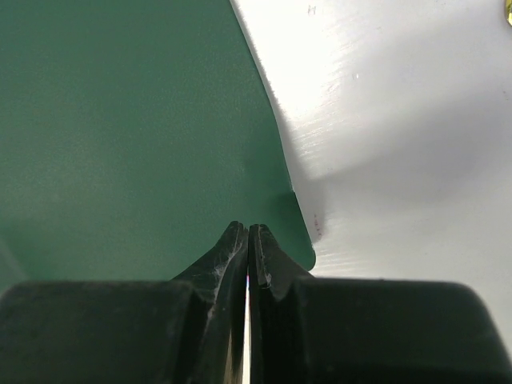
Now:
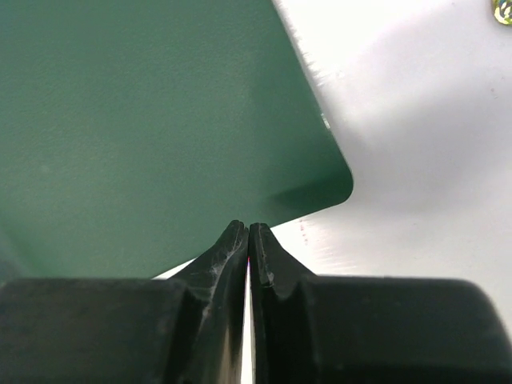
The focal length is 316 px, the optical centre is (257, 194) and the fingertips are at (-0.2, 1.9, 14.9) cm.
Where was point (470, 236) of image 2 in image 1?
[479, 233]
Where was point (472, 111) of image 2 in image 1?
[482, 113]
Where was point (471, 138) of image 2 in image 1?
[480, 140]
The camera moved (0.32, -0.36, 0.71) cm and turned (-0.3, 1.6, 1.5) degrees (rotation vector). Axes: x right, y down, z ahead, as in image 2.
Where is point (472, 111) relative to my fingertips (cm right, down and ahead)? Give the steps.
In image 1: (482, 113)
Lens distortion: small
With the camera's turn undone = (482, 113) rotated by (0.3, -1.6, -1.5) degrees = (467, 107)
Disparity in x = 467 - 472 = -5 px, too small to triangulate
Estimated depth ≈ 13.7 cm
Right of the camera = (x - centre x) * depth / focal length = (472 - 257) * 13.7 / 316 = 9.3 cm
Down from the camera = (y - centre y) * depth / focal length = (111 - 194) * 13.7 / 316 = -3.6 cm
Offset = (right, down, depth) - fingertips = (9.3, -3.6, 13.7) - (-0.2, 1.9, 14.9) = (9.5, -5.5, -1.2) cm
Is that point where the fingertips would close? no
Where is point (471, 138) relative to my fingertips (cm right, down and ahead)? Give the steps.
In image 1: (480, 140)
Lens distortion: small
With the camera's turn undone = (480, 140) rotated by (0.3, -1.6, -1.5) degrees = (466, 134)
Disparity in x = 466 - 471 = -5 px, too small to triangulate
Estimated depth ≈ 14.1 cm
Right of the camera = (x - centre x) * depth / focal length = (471 - 257) * 14.1 / 316 = 9.5 cm
Down from the camera = (y - centre y) * depth / focal length = (138 - 194) * 14.1 / 316 = -2.5 cm
Offset = (right, down, depth) - fingertips = (9.5, -2.5, 14.1) - (-0.2, 1.9, 14.9) = (9.7, -4.4, -0.8) cm
Is that point where the fingertips would close? no
